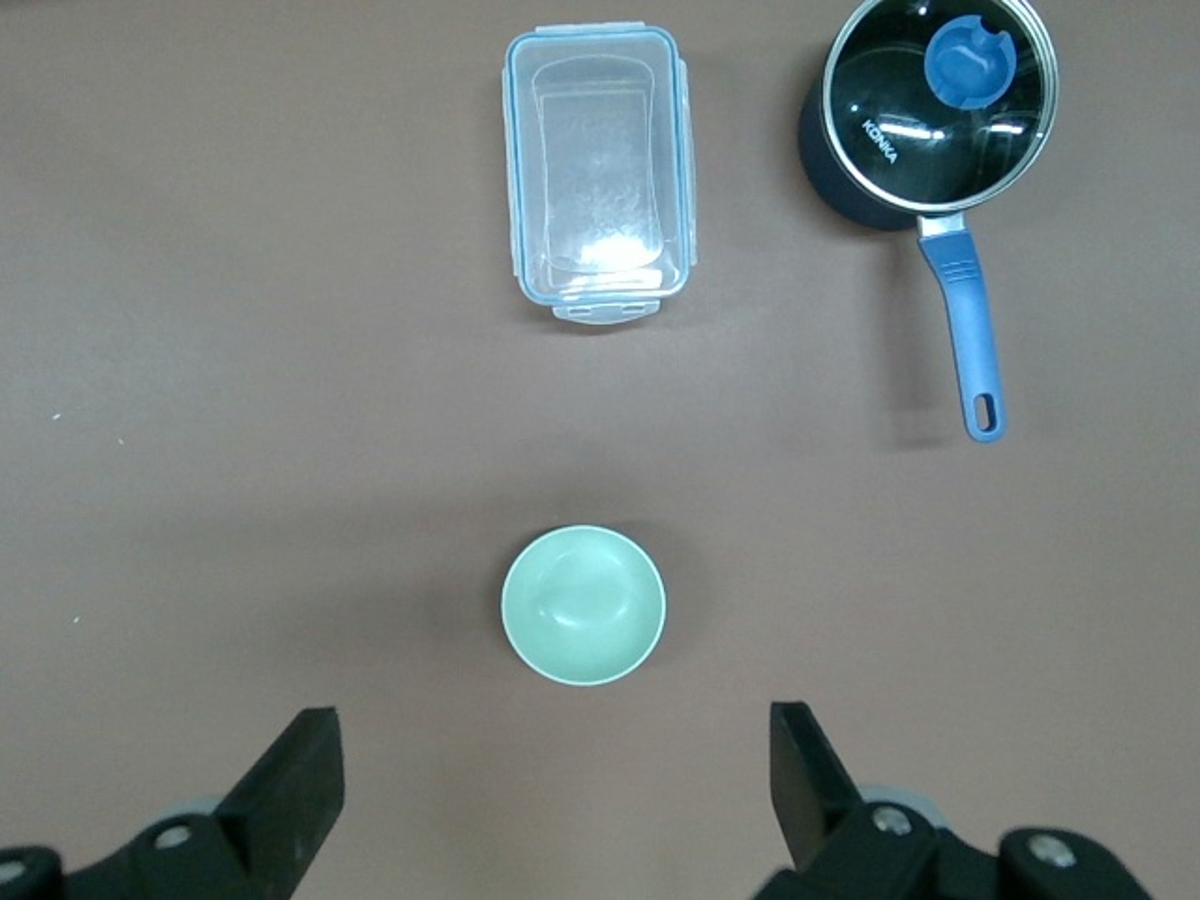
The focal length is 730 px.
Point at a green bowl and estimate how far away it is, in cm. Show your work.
Pixel: (585, 595)
Endpoints: (526, 547), (640, 661)
Size in the image = √((640 - 526)² + (661 - 547)²) = 161 px
True size ≈ 13.5 cm
Distance from the camera = focal length · true size / size in the image = 730 · 13.5 / 161 = 61.2 cm
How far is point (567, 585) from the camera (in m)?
0.635
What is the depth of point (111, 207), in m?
0.611
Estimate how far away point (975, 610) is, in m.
0.639
